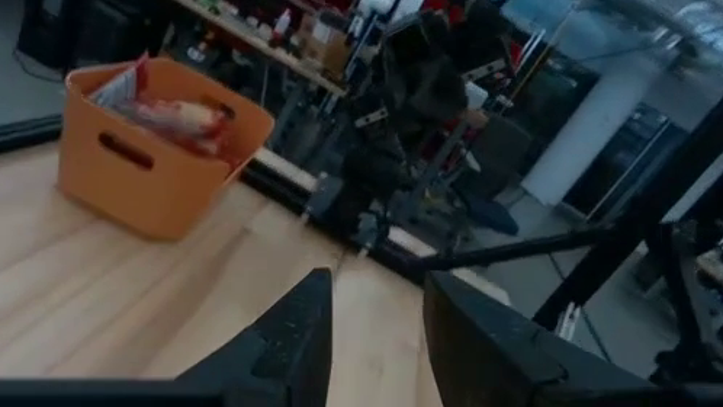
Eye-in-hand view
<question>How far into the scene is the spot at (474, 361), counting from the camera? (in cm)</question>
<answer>7.8 centimeters</answer>
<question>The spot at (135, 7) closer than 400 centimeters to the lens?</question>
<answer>Yes</answer>
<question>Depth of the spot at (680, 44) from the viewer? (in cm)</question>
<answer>456.6 centimeters</answer>
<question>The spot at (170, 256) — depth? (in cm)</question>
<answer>49.6 centimeters</answer>
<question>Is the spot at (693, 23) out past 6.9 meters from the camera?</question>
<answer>No</answer>
